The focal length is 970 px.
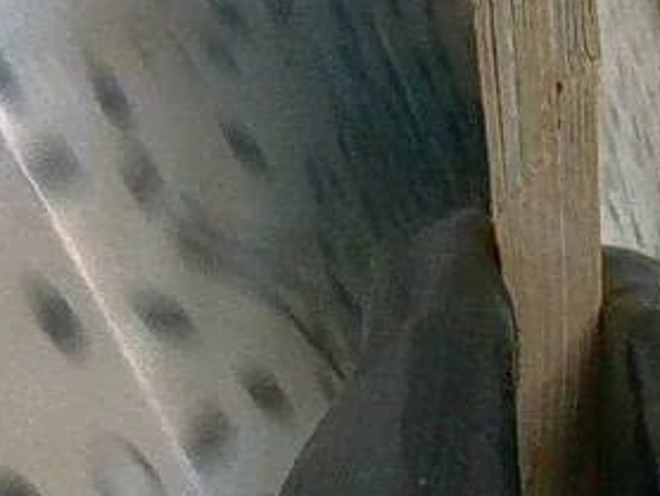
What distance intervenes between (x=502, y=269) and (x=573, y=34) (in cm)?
2.1

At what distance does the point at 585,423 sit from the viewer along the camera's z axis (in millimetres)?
82

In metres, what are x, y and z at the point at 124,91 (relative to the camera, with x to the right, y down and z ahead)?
(-0.024, -0.019, 0.122)

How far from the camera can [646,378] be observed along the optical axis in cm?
6.9

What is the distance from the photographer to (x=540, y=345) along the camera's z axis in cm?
8.1

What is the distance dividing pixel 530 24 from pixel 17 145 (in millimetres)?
59

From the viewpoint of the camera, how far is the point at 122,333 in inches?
4.17

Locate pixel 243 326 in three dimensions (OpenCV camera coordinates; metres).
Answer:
(-0.010, 0.009, 0.118)

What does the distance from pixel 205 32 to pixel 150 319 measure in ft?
0.16

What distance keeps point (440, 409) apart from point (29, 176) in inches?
2.31

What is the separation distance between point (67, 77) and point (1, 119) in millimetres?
12

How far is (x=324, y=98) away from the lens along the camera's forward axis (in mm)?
153

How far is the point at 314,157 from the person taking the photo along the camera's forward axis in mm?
143

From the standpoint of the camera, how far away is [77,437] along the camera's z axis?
0.317ft

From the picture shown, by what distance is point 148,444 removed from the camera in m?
0.10

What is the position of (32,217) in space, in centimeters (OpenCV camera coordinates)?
(-3.0, -0.3, 10.5)

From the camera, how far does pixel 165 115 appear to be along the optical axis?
0.410 ft
